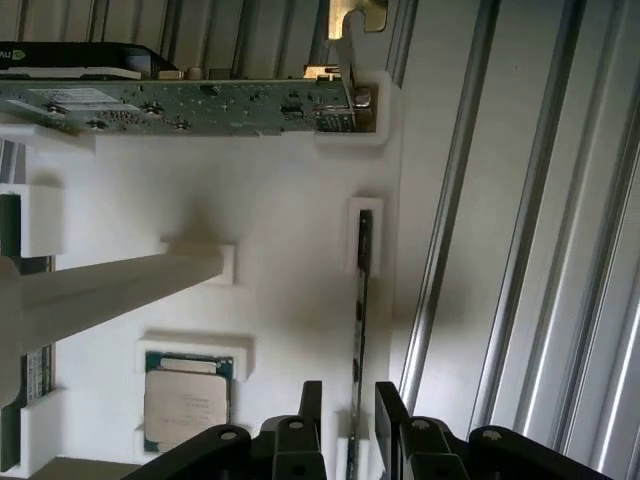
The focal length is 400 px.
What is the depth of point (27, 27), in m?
0.208
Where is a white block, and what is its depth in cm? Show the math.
Pixel: (41, 202)
Edge pixels: (32, 185), (32, 256)
Span in pixels = 256 - 185 = 71 px
True span ≈ 3.4 cm
Depth = focal length × true span / span in pixels = 400 × 3.4 / 71 = 19.2 cm
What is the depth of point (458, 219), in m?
0.197
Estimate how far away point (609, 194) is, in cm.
19.0
